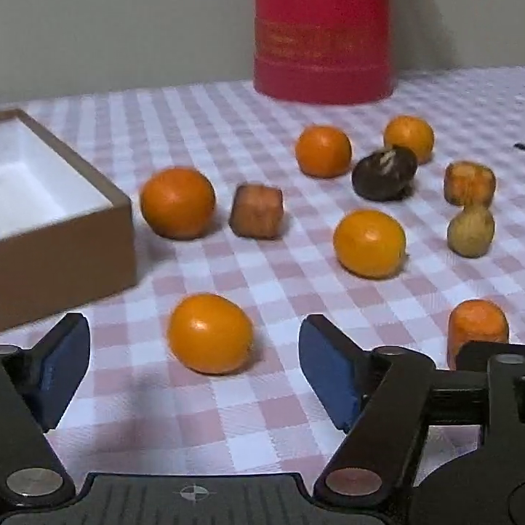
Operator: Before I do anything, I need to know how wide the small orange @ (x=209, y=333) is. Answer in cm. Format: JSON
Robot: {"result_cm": 3.2}
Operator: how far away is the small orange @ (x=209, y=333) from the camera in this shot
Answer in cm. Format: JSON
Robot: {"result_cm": 19.6}
